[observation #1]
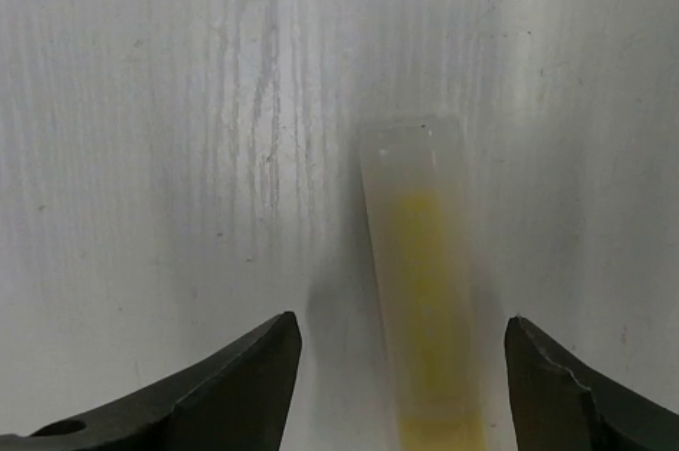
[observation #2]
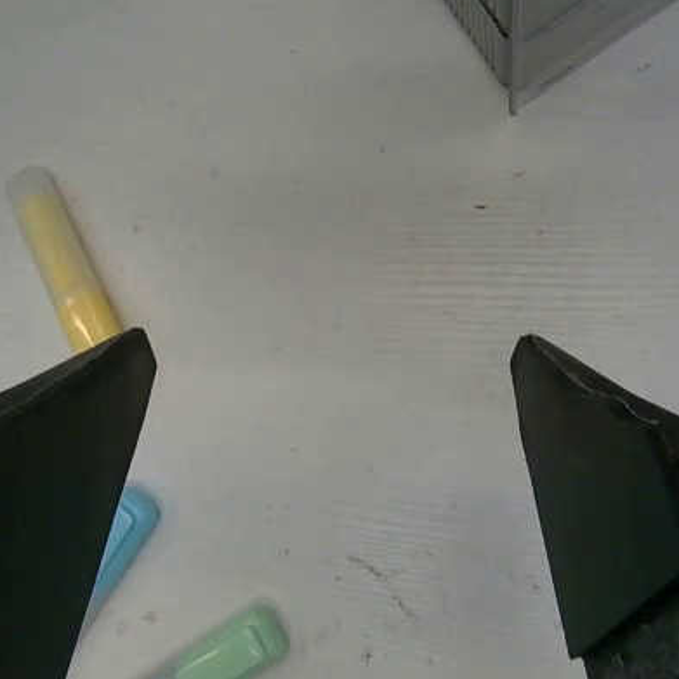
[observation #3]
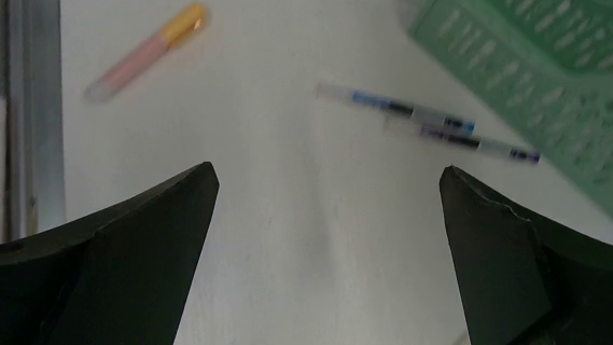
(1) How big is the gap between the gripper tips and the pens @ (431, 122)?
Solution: approx. 23.8 centimetres
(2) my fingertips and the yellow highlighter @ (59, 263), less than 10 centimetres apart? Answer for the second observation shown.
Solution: no
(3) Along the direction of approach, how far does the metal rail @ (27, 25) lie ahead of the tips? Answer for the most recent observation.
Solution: approx. 20.8 centimetres
